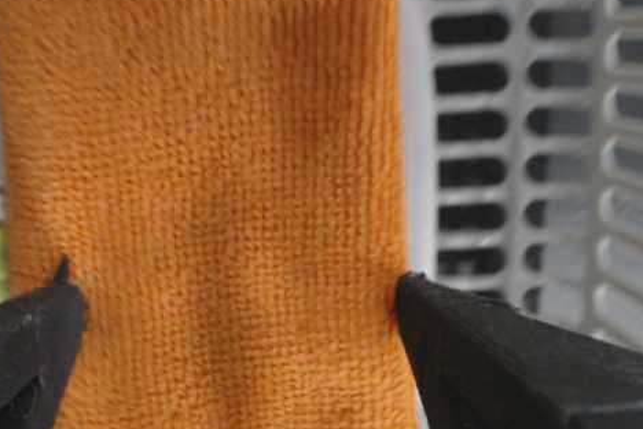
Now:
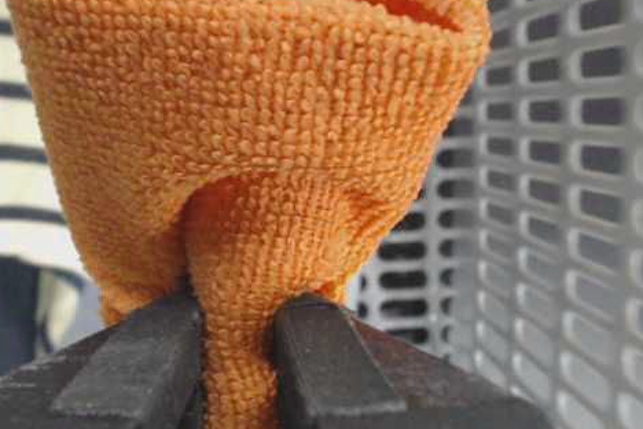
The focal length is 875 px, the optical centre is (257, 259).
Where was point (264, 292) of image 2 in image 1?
moved
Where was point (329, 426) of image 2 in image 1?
on the gripper
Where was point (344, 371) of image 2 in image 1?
on the gripper
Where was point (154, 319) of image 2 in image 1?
on the gripper
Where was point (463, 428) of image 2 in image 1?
on the gripper
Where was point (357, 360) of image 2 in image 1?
on the gripper
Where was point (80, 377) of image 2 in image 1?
on the gripper
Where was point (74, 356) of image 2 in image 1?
on the gripper
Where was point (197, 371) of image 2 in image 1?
on the gripper
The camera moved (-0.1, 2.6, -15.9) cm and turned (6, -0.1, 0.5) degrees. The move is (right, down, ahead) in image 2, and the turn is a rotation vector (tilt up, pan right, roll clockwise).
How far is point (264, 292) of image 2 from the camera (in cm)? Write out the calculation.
Same point in image 1: it moved, so can't triangulate
Depth by eye ≈ 12.5 cm
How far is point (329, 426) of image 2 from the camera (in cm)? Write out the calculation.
Same point in image 1: it moves with the camera, so can't triangulate
Depth by eye ≈ 8.9 cm
